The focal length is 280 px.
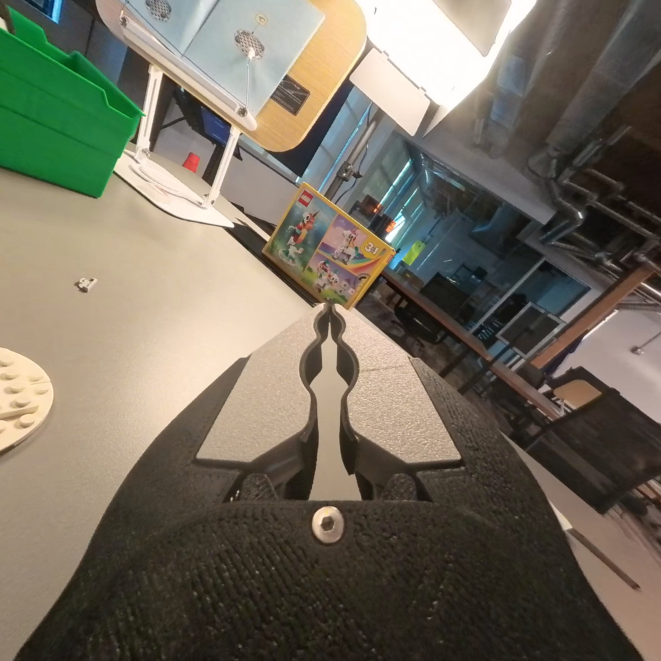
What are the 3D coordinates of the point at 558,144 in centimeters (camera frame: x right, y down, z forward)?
(256.3, -207.8, 312.6)

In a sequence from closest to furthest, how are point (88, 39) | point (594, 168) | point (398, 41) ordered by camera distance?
point (398, 41)
point (88, 39)
point (594, 168)

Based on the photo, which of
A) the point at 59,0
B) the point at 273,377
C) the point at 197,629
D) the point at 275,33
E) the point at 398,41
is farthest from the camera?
the point at 59,0

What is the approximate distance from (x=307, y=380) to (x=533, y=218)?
5313mm

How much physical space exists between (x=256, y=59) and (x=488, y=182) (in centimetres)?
500.2

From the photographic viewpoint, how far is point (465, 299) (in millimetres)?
2958

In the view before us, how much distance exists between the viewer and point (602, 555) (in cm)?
35.0

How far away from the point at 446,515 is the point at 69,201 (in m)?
0.385

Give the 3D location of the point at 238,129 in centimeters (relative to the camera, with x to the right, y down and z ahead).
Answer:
(-13.6, -29.7, 41.5)

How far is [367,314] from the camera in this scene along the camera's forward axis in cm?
393.9

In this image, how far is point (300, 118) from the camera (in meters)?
0.411

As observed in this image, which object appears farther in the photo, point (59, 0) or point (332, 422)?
point (59, 0)

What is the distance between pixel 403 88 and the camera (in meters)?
0.591

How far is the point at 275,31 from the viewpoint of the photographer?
0.395 metres

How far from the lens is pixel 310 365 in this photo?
0.333 feet

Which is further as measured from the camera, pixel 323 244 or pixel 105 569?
pixel 323 244

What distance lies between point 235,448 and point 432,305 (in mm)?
2513

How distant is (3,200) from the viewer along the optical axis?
217mm

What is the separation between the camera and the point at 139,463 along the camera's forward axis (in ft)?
0.212

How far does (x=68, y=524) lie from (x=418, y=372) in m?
0.138

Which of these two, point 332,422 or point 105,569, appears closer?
point 105,569

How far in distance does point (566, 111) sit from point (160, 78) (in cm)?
382.7

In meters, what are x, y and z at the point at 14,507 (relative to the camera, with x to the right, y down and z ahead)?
(-0.111, 0.062, 0.098)
